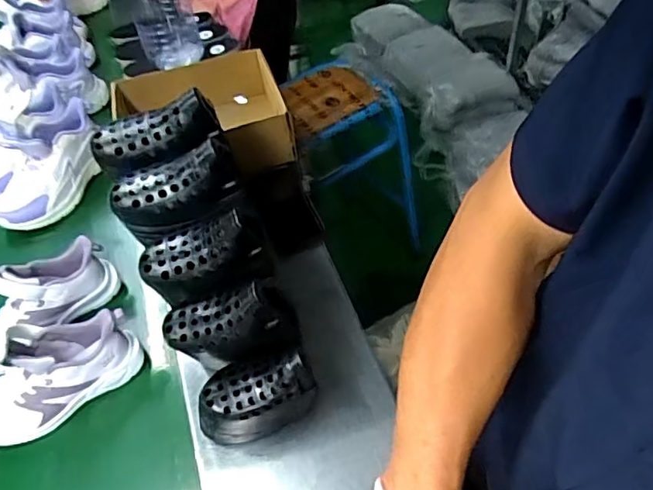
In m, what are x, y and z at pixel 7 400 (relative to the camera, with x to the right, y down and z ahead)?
(-0.378, 0.185, 0.667)

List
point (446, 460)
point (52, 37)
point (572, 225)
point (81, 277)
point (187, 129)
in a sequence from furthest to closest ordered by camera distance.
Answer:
point (52, 37)
point (81, 277)
point (187, 129)
point (446, 460)
point (572, 225)

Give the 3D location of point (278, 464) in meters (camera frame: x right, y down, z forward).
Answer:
(-0.054, 0.250, 0.620)

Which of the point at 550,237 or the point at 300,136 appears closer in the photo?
the point at 550,237

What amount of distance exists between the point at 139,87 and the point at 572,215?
2.829 ft

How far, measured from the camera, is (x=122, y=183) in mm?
646

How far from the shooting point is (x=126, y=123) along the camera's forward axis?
690mm

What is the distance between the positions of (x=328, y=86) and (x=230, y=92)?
0.322 metres

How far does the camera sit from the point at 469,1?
2.085m

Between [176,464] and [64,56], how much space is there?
0.855 meters

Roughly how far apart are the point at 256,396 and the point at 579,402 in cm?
35.0

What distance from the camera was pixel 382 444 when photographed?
0.604 m

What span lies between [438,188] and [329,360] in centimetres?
120.4

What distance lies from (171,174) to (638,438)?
528 millimetres

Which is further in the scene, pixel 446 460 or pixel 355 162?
pixel 355 162

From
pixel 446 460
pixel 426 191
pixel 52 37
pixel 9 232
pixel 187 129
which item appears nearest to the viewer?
pixel 446 460

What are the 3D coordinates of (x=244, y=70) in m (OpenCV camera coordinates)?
(-0.152, -0.326, 1.019)

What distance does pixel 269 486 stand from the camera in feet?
2.005

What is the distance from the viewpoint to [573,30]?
64.74 inches

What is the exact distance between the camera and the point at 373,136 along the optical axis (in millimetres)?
1309

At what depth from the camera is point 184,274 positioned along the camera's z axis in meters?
0.603

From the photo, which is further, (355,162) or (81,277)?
(355,162)

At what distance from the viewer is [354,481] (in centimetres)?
58.2
